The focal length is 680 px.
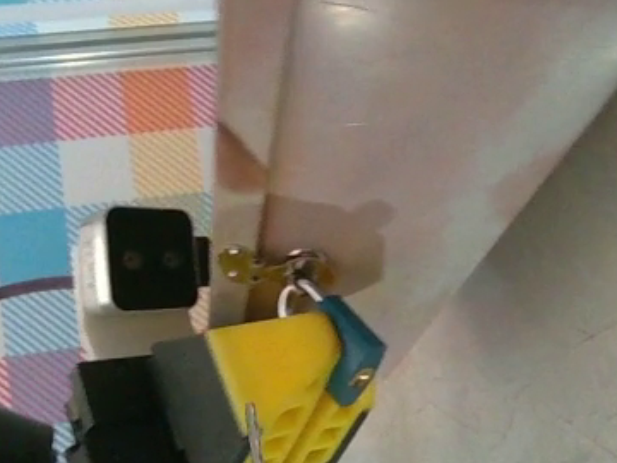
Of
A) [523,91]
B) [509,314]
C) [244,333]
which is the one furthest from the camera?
[509,314]

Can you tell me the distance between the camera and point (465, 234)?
20.2 cm

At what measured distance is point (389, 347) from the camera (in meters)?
0.272

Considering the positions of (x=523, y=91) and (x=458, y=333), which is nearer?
(x=523, y=91)

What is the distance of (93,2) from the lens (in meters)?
0.812

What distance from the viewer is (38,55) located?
0.851 meters

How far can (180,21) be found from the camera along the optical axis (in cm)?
88.4

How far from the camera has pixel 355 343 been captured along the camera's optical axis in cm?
19.2

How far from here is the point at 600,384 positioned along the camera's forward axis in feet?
0.790

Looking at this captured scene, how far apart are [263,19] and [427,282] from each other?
0.395 ft

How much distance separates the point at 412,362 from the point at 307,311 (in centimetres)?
22.2

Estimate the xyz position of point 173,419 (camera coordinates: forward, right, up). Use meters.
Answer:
(0.221, -0.046, -0.063)

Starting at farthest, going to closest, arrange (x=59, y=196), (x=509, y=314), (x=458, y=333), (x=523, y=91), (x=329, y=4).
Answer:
(x=59, y=196) → (x=458, y=333) → (x=509, y=314) → (x=523, y=91) → (x=329, y=4)

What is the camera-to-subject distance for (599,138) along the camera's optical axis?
233 millimetres

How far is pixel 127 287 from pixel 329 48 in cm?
14.3

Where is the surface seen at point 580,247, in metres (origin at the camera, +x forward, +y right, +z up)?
(0.246, 0.096, -0.006)

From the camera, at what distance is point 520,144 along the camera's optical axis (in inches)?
6.64

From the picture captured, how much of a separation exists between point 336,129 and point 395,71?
0.021 meters

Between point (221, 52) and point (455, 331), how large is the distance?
24.8 cm

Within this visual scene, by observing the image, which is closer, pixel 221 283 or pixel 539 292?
pixel 221 283

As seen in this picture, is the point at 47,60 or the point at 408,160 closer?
the point at 408,160

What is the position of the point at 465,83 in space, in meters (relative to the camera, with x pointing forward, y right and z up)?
(0.151, 0.033, 0.031)

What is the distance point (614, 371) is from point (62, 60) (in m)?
0.799
